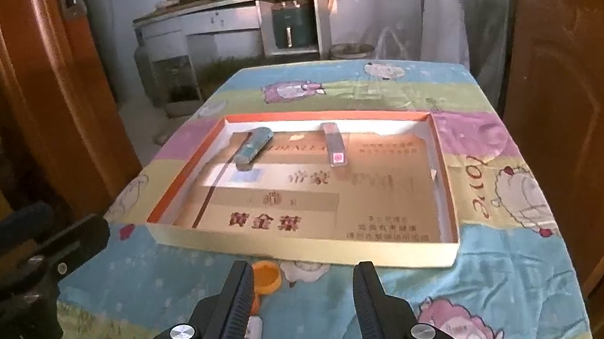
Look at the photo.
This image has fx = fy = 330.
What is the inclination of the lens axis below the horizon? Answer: 36 deg.
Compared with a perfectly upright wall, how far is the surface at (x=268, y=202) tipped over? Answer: 83 deg.
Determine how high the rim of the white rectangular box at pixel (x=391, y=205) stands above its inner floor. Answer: 1.0in.
